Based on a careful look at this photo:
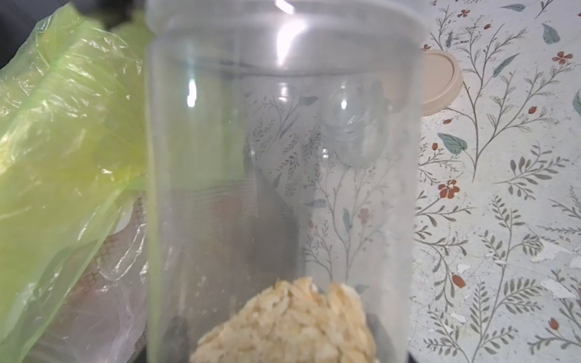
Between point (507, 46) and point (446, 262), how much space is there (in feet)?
0.79

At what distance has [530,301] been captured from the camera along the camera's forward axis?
0.841 ft

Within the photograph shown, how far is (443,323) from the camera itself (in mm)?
277

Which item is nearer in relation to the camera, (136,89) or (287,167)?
(287,167)

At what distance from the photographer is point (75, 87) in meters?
0.14

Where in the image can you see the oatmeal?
(284,361)

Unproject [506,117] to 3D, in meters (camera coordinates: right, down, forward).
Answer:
(0.209, -0.060, 0.327)

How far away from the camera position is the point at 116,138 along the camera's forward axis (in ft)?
0.51

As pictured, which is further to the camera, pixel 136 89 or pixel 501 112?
pixel 501 112

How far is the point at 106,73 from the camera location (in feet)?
0.50

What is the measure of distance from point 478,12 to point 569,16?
9.1cm

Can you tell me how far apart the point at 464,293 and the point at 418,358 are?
0.06 meters

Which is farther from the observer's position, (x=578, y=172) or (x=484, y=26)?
(x=484, y=26)

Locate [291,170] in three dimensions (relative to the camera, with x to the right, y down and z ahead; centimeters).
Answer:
(0.0, -0.2, 6.1)

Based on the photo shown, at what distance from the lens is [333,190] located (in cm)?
6.3

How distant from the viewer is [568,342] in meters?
0.24

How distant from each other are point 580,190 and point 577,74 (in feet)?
0.38

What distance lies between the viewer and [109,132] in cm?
15.3
